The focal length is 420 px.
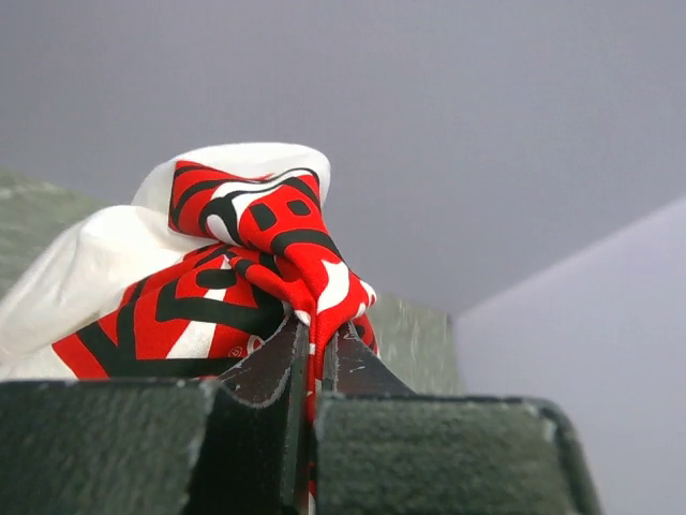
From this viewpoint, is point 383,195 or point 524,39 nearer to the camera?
point 524,39

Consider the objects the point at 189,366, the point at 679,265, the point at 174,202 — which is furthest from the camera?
the point at 679,265

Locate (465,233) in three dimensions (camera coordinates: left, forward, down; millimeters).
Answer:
(-250, 844, -54)

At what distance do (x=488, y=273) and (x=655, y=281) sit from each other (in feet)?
1.03

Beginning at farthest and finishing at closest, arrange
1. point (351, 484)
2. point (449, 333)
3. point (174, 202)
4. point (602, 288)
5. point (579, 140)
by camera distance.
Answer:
point (449, 333) > point (602, 288) > point (579, 140) > point (174, 202) > point (351, 484)

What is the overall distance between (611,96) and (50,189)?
0.87 metres

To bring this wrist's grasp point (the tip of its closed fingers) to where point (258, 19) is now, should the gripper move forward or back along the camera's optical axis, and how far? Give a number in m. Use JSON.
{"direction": "forward", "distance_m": 0.342}

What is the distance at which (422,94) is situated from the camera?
581 millimetres

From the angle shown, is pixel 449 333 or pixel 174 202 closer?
pixel 174 202

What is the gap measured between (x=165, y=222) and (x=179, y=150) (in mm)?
519

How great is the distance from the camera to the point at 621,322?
31.38 inches

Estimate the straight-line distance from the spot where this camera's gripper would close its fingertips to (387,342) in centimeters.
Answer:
82.5

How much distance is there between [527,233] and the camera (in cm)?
85.0

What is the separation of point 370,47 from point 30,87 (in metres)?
0.45

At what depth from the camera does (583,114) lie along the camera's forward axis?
0.61 metres

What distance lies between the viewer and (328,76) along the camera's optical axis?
554 mm

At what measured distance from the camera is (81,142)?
24.47 inches

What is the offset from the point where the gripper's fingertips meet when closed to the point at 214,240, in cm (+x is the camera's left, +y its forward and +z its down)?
(4.4, 1.7, -2.5)

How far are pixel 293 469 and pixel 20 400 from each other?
0.04 m

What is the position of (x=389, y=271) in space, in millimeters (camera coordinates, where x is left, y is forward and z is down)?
(-108, 947, 26)

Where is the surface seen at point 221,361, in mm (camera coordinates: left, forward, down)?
(40, 138, 33)

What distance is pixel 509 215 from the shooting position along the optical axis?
0.80 metres

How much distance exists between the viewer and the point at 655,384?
723 millimetres

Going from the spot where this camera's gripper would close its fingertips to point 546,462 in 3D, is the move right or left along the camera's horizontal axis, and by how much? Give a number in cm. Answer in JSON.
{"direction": "right", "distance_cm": 2.1}

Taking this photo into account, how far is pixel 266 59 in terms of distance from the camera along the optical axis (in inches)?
20.92

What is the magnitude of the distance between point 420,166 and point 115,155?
0.48 metres

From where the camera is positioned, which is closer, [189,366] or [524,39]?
[189,366]
